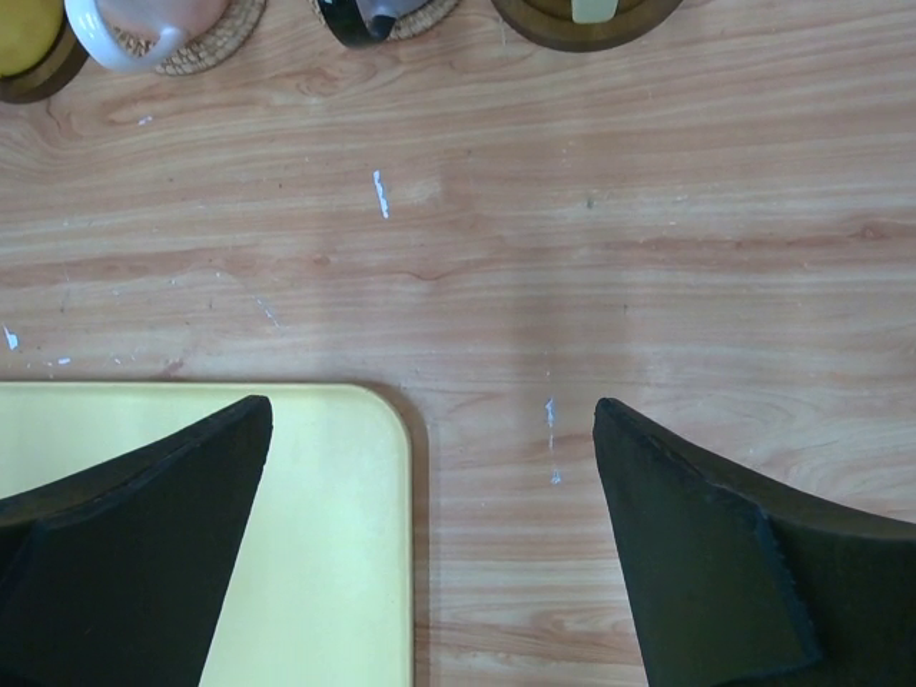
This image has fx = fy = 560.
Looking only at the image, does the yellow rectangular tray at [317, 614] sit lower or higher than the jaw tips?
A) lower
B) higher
A
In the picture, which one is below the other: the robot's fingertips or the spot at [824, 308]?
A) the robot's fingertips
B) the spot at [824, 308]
A
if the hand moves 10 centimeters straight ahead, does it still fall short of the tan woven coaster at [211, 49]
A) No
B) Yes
B
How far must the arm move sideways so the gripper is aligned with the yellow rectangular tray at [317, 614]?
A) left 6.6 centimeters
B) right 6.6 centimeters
A
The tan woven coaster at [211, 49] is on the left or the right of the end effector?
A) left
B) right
A
